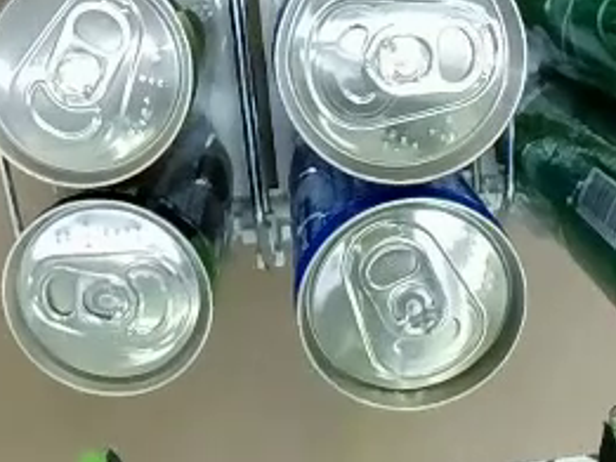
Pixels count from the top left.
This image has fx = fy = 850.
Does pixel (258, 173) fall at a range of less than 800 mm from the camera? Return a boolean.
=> true
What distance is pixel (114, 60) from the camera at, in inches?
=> 7.2 in
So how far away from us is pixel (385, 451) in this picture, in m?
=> 0.365 m
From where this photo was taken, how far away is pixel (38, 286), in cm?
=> 19.7 cm
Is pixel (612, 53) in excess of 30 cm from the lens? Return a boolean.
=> false
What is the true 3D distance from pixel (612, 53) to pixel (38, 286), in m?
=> 0.148 m
